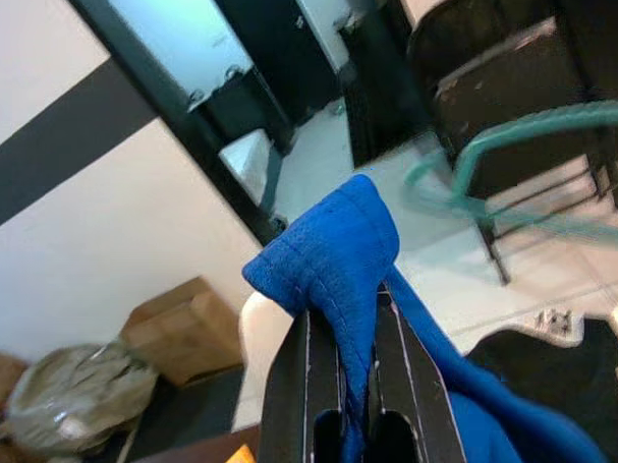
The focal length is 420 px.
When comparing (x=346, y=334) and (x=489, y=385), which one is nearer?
(x=346, y=334)

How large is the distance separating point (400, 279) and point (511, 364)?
42.5 centimetres

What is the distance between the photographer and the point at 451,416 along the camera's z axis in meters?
0.07

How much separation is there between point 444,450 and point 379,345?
0.02 m

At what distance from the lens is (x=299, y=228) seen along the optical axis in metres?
0.09

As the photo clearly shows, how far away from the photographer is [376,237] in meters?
0.10

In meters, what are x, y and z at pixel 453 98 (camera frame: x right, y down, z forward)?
(0.416, -0.384, 1.191)

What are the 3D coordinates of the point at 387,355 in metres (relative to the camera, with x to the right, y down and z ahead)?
(0.014, 0.022, 0.074)

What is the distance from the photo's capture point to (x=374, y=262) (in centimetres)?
9.2

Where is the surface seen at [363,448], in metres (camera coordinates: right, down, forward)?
(0.009, 0.037, 0.070)

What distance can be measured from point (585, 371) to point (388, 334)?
47.0cm

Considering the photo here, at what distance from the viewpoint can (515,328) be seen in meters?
0.50

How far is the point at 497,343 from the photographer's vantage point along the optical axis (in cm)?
48.0

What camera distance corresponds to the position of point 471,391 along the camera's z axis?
0.349 ft

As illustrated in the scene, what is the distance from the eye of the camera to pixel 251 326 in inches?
29.85

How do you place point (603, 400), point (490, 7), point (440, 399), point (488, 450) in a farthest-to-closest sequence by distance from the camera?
point (490, 7), point (603, 400), point (488, 450), point (440, 399)

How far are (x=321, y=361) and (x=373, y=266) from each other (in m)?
0.03

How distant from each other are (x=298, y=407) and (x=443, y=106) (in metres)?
1.27

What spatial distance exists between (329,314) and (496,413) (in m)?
0.06

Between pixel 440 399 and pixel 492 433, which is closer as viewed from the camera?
pixel 440 399

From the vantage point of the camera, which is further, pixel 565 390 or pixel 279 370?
pixel 565 390

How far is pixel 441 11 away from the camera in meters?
1.04

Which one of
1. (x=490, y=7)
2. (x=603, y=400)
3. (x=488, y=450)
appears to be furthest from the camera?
(x=490, y=7)
